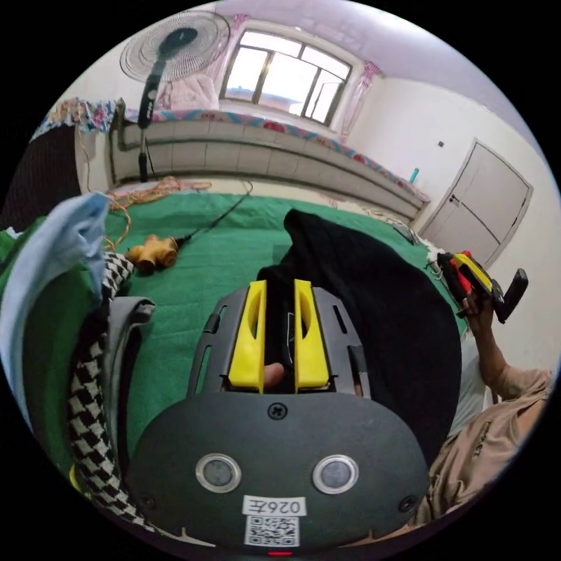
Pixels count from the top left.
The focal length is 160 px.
Looking at the point at (329, 176) and the point at (214, 418), the camera sits closer to the point at (214, 418).
Looking at the point at (183, 300) and the point at (191, 213), the camera sits closer to the point at (183, 300).
Looking at the point at (233, 211) and the point at (169, 160), the camera sits closer to the point at (233, 211).
